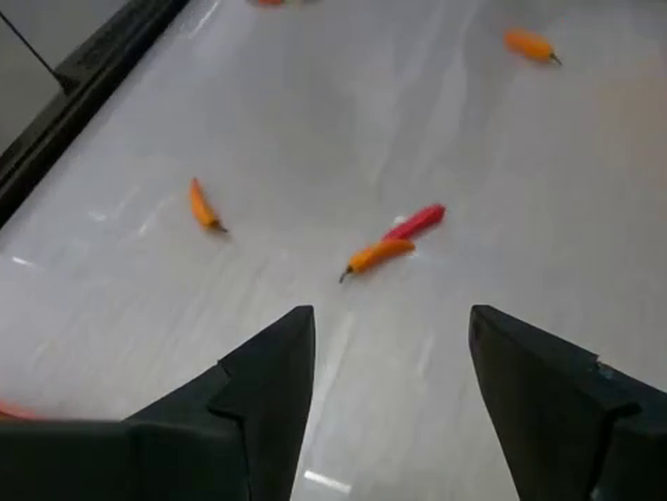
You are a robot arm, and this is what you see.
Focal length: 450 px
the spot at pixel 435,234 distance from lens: 34.9 cm.
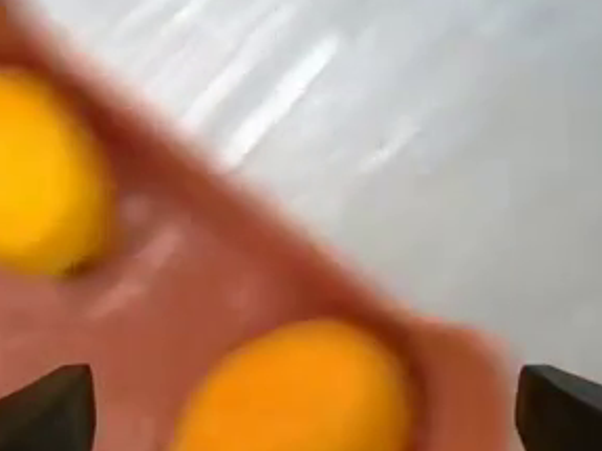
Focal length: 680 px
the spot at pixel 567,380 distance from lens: 9.9 cm.
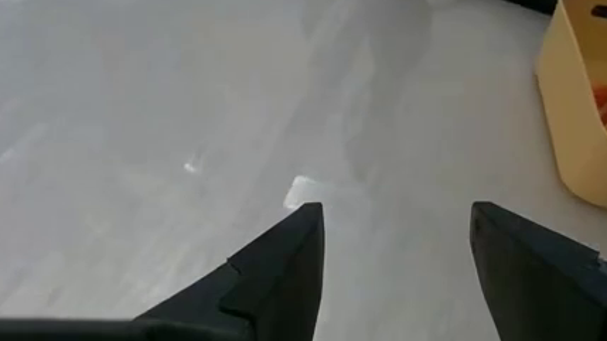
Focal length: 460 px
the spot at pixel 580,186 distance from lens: 33.5 cm.
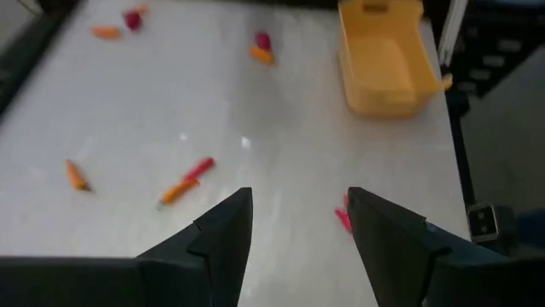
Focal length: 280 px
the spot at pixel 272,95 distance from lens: 46.8 cm.
